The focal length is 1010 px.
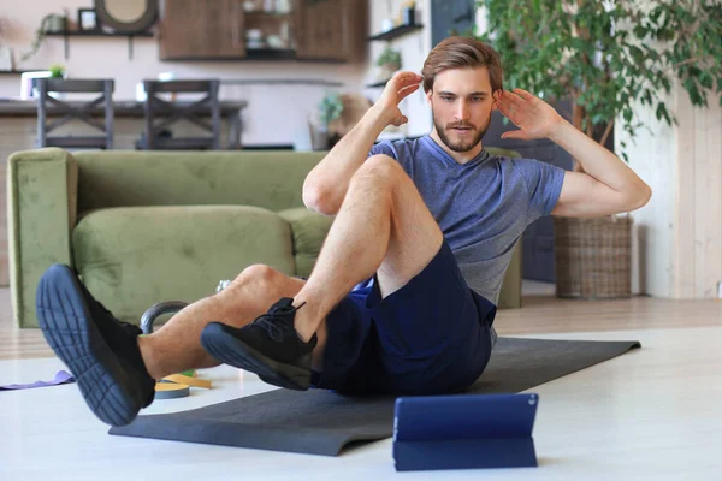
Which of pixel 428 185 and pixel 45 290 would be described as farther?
pixel 428 185

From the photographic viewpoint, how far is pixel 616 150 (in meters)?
5.06

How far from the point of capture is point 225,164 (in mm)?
4316

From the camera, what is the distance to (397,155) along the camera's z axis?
6.89 ft

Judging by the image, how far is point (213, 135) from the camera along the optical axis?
20.4 ft

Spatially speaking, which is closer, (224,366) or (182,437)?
(182,437)

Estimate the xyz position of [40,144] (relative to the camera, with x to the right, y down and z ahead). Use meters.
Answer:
(-1.90, -0.57, 6.00)

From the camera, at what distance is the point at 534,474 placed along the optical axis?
1.56 meters

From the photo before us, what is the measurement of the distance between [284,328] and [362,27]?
7820 millimetres

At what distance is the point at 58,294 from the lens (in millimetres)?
1544

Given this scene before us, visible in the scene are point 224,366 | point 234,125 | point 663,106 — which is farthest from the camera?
point 234,125

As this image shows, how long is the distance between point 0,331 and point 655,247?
2972mm

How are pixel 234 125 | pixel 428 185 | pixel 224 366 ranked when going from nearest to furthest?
pixel 428 185 < pixel 224 366 < pixel 234 125

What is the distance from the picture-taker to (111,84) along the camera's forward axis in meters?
6.02

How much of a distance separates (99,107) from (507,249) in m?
4.60

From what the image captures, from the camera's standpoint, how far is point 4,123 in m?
6.27

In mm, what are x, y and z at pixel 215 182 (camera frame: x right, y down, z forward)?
(-614, -247, 4293)

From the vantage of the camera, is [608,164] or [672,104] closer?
[608,164]

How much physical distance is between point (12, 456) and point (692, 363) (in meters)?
1.79

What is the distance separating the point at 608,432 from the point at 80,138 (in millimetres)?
4771

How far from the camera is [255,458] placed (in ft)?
5.48

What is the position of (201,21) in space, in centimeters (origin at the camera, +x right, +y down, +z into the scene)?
(-135, -185, 855)

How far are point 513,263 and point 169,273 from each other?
1453mm
